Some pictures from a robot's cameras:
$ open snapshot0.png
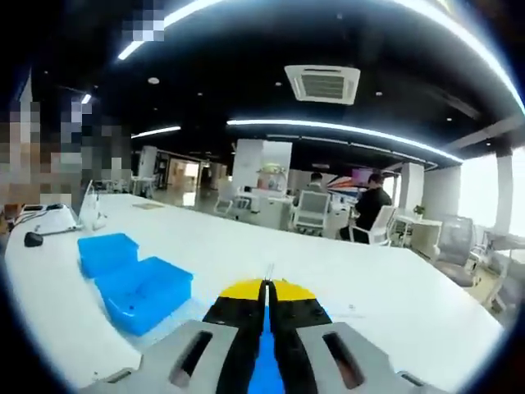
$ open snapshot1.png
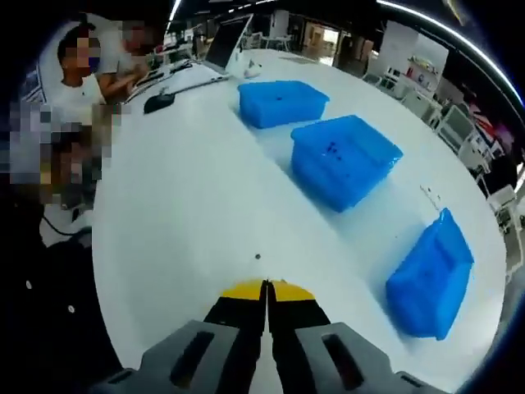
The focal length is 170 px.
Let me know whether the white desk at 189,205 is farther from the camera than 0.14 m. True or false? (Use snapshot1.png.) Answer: true
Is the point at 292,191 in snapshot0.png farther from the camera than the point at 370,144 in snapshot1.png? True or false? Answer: true
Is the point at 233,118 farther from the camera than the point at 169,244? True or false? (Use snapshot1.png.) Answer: true
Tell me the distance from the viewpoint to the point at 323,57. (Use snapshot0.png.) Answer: 1.40 m
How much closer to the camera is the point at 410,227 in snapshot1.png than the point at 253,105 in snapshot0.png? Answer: 2.69 m
